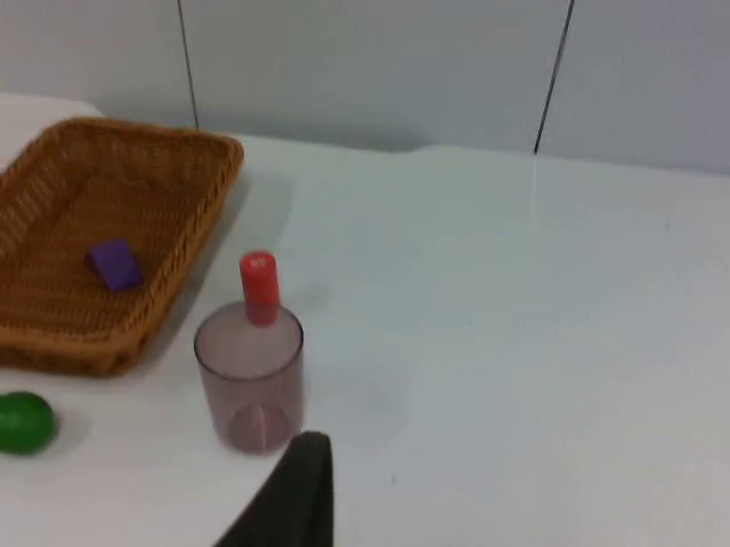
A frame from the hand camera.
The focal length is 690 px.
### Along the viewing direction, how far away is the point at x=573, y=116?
763mm.

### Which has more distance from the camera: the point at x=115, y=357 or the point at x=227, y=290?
The point at x=227, y=290.

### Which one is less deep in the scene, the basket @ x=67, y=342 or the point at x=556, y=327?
The basket @ x=67, y=342.

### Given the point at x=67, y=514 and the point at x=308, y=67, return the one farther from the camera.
The point at x=308, y=67.

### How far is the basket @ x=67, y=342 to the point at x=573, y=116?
562mm.

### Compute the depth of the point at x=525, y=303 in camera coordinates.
616mm.

